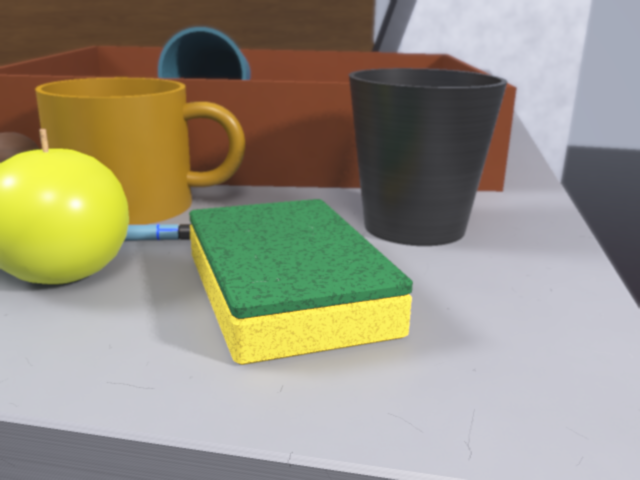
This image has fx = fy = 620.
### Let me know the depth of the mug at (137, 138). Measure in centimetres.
35.6 centimeters

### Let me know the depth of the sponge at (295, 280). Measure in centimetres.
24.6 centimeters

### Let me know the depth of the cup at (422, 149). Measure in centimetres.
32.4 centimeters

